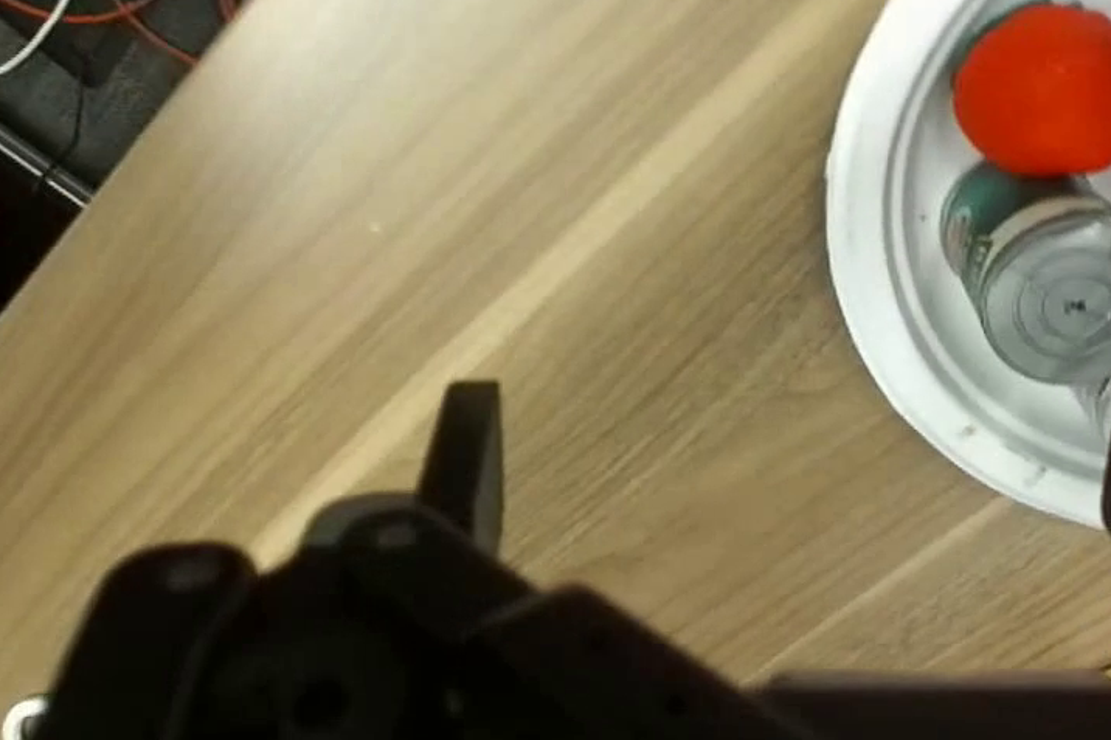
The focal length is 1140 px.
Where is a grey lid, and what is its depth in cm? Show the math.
Position in the image: (1076, 300)
Endpoints: (1049, 220), (1102, 378)
Size in pixels = √((1102 − 1049)² + (378 − 220)²) = 167 px
True size ≈ 4.4 cm
Depth = focal length × true size ÷ size in pixels = 1140 × 4.4 ÷ 167 = 30.0 cm
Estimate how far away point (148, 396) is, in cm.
40.3
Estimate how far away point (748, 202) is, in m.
0.349
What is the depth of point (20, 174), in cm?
146.7
